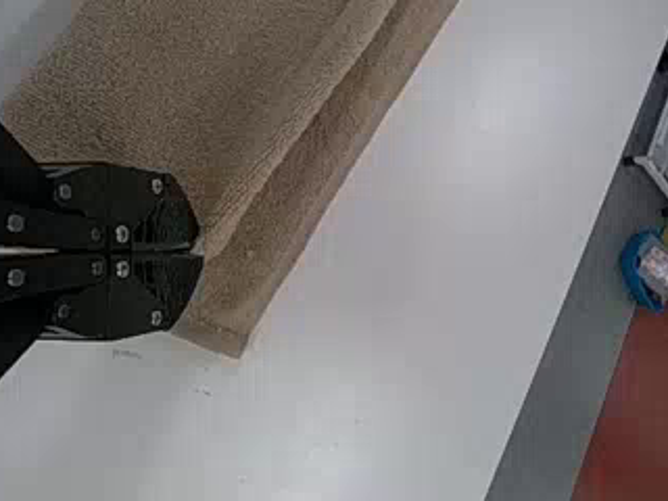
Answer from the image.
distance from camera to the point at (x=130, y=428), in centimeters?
About 25.1 centimeters from the camera.
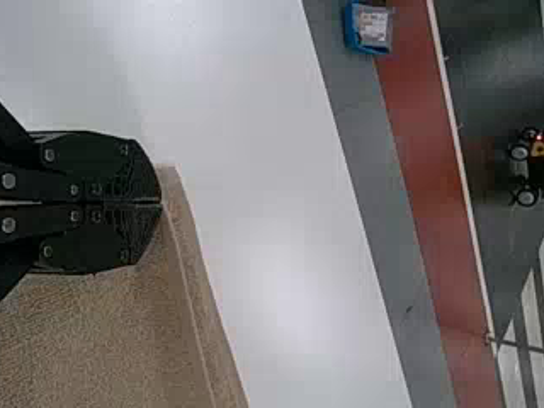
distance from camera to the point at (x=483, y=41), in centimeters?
About 326.8 centimeters from the camera.
